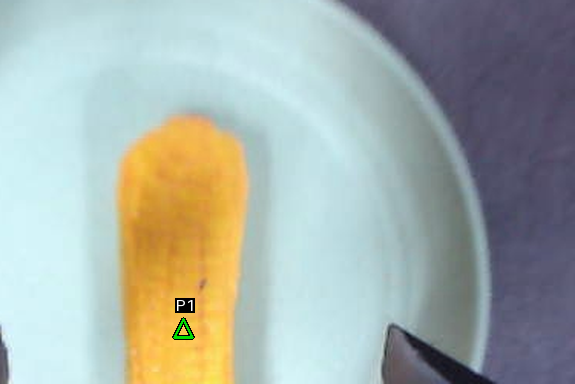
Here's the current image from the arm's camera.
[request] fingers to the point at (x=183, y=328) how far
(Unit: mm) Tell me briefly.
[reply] The distance separating the point at (x=183, y=328) from the fingertips is 59 mm.
